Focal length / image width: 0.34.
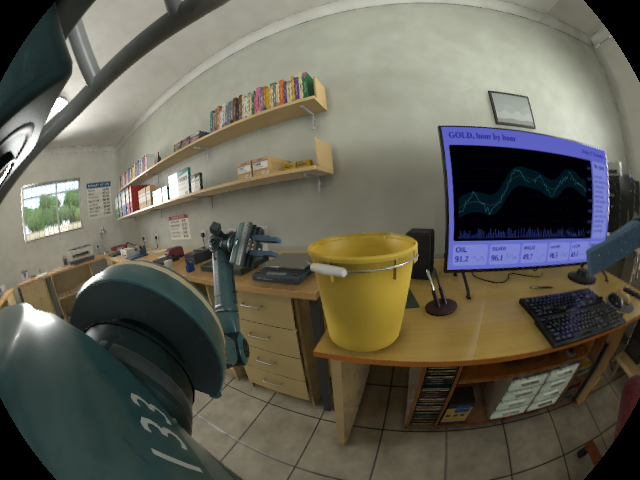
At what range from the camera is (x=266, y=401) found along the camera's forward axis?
102.9cm

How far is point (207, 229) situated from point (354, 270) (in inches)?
68.36

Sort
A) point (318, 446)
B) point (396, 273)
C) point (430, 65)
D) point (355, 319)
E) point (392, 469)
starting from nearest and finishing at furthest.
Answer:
point (396, 273) < point (355, 319) < point (392, 469) < point (318, 446) < point (430, 65)

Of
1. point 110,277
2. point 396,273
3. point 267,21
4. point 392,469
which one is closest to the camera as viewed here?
point 110,277

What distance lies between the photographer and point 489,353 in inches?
14.26

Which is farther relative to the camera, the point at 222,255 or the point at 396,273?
the point at 222,255

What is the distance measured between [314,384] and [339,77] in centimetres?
184.5

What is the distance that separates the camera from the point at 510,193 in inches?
23.60

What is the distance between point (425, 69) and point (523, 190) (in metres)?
0.925

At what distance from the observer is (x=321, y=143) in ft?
3.538

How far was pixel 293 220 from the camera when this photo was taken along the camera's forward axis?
56.37 inches

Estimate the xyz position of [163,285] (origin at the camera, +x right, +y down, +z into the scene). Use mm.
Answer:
(-130, 38, 143)

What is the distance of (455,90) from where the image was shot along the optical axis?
880 millimetres

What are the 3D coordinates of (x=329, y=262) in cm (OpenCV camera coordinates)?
(1.9, 4.6, 43.7)

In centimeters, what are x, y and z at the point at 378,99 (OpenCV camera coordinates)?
(35.1, -84.4, 106.7)

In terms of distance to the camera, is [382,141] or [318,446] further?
[382,141]

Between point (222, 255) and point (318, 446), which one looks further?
point (318, 446)

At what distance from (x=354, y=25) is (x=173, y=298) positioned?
179.6 centimetres

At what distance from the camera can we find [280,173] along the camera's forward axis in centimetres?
106.5

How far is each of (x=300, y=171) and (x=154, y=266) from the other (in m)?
0.942

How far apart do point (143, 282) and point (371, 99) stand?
1.375 metres

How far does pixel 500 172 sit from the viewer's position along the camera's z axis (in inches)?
23.64

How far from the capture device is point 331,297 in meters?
0.478
